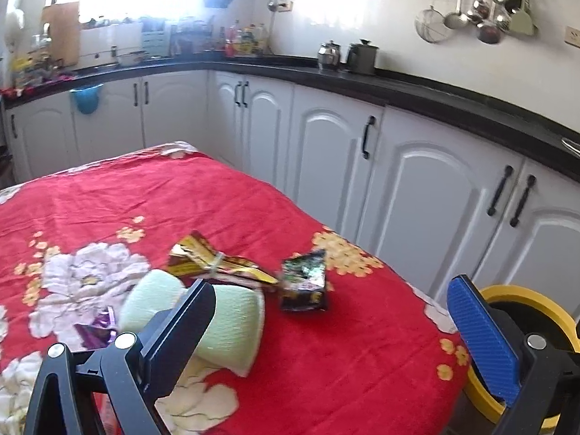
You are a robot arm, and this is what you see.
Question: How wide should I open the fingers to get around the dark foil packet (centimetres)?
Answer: 4.5 cm.

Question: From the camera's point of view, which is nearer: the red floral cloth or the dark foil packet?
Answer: The red floral cloth.

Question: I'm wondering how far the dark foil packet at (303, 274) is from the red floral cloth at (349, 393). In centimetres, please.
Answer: 13.0 cm.

